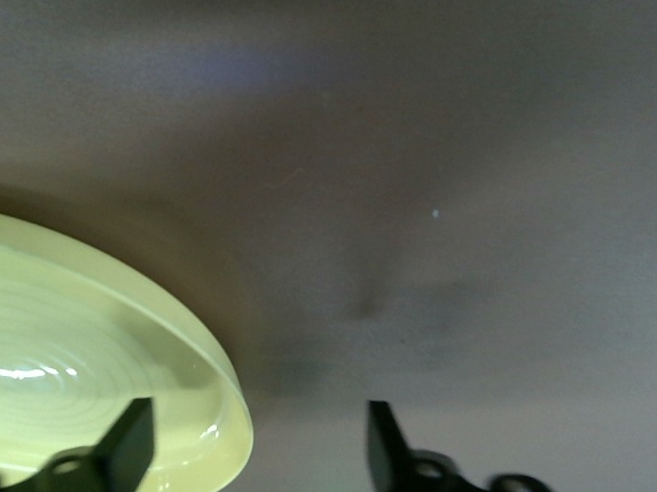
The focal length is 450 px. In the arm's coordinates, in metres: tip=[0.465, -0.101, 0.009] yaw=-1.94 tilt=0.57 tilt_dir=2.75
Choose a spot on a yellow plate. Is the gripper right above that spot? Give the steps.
Yellow plate: pixel (46, 334)
Spot straight below the gripper: (265, 380)
Gap right in the picture ≈ -0.073 m
Gap up in the picture ≈ 0.035 m
Picture right, in the arm's axes = (cos(yaw), sin(yaw)) = (cos(-1.94), sin(-1.94)) = (-0.361, -0.933)
Picture up, in the arm's axes = (-sin(yaw), cos(yaw)) = (0.933, -0.361)
Move = gap right · picture right + gap up · picture up = -0.073 · (-0.361, -0.933) + 0.035 · (0.933, -0.361) = (0.059, 0.055) m
New position = tip + move = (0.465, -0.101) + (0.059, 0.055) = (0.524, -0.046) m
Distance to move = √(0.059² + 0.055²) = 0.081 m
Lined up (within 0.02 m)? 0.081 ≥ 0.02, so no
